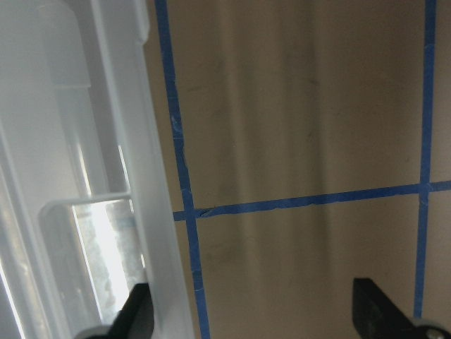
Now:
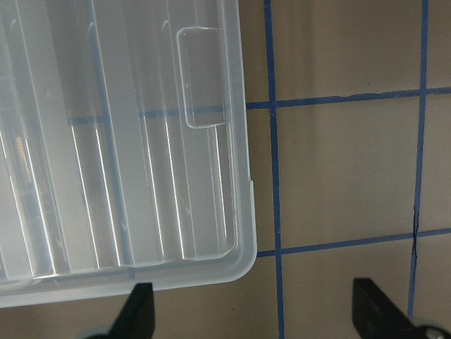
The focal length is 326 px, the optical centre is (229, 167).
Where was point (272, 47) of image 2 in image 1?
[431, 107]
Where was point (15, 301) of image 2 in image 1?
out of view
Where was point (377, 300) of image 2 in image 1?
on the gripper
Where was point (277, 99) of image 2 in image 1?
[432, 179]
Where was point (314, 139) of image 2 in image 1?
out of view
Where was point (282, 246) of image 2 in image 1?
out of view
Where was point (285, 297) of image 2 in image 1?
out of view
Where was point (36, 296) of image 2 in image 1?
out of view
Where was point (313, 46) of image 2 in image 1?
out of view
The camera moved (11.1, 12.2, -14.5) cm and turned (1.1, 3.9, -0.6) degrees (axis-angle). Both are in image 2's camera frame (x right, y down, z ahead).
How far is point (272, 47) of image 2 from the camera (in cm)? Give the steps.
Same point in image 1: (431, 107)
Lens distortion: small
Without the rotation = (431, 107) rotated by (-1.1, -3.9, 0.6) degrees = (401, 118)
Disparity in x = 401 - 272 = 129 px
Pixels from centre = 401 - 229 = 172 px
Depth = (focal length * move right - pixels from centre * move ahead) / disparity = (326 * 11.1 - 172 * (-14.5)) / 129 = (3618.6 - (-2494)) / 129 = 6112.6 / 129 = 47.4 cm
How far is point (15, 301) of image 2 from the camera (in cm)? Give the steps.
Same point in image 1: out of view, so can't triangulate
Depth: about 32.3 cm
